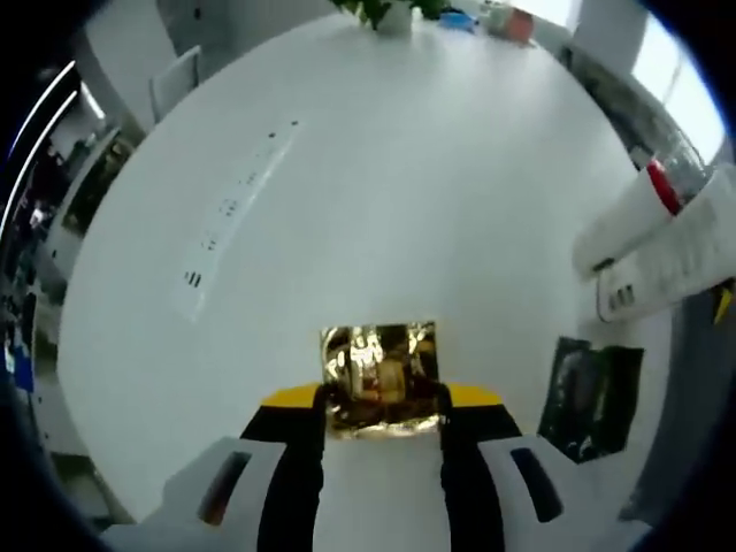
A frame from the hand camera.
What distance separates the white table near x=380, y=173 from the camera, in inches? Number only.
8.8
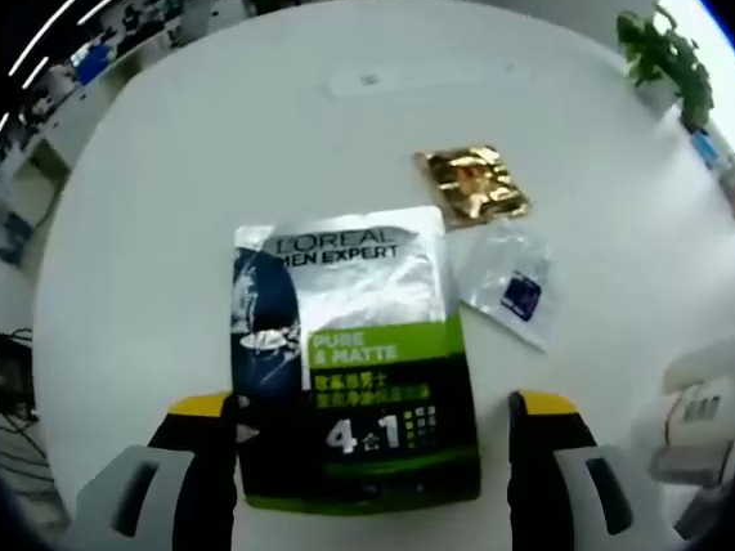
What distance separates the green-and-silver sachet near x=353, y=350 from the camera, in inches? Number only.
4.3
